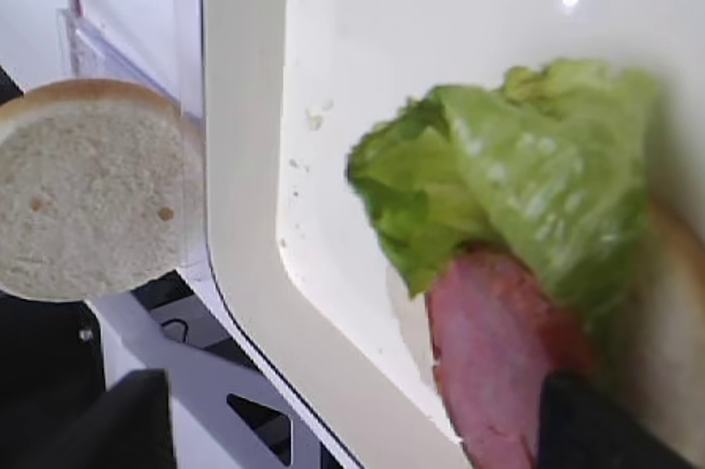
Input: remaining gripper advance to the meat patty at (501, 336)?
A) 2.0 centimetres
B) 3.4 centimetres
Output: B) 3.4 centimetres
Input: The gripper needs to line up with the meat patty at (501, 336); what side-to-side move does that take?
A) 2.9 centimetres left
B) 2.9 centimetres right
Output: B) 2.9 centimetres right
